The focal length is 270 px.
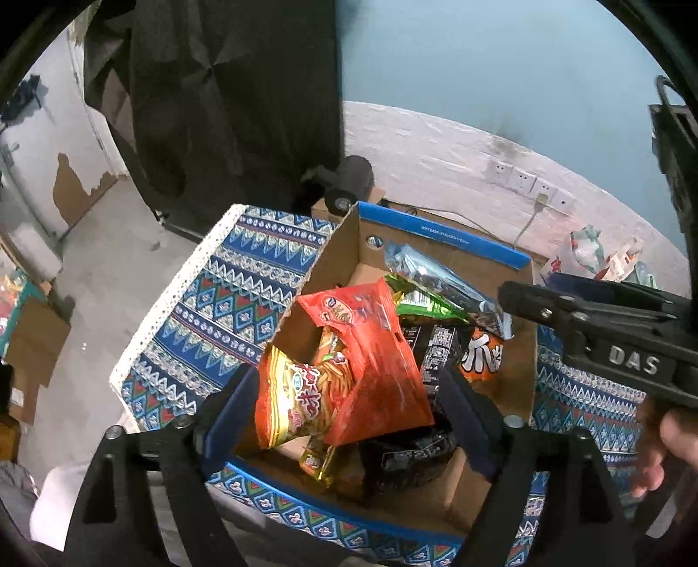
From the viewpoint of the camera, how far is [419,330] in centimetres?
26.8

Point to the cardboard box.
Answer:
(436, 249)

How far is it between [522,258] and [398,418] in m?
0.228

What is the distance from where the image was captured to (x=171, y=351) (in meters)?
0.315

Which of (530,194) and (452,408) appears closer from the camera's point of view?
(452,408)

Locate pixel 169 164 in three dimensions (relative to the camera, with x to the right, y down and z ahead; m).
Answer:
(-0.426, -0.310, 0.482)

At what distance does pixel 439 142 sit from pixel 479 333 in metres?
0.719

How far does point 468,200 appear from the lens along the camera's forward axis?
2.756 feet

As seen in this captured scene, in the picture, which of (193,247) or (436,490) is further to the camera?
(193,247)

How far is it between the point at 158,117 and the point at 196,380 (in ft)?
1.742

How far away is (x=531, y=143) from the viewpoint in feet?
1.858

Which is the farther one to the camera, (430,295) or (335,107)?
(335,107)

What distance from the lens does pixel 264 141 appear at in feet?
1.695

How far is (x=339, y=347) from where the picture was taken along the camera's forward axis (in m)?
0.274

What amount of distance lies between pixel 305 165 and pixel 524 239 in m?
0.820

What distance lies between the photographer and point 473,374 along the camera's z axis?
0.782ft

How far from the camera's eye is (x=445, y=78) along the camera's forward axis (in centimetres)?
53.7

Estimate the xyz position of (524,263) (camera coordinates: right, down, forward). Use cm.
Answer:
(21.0, -3.7, 26.6)
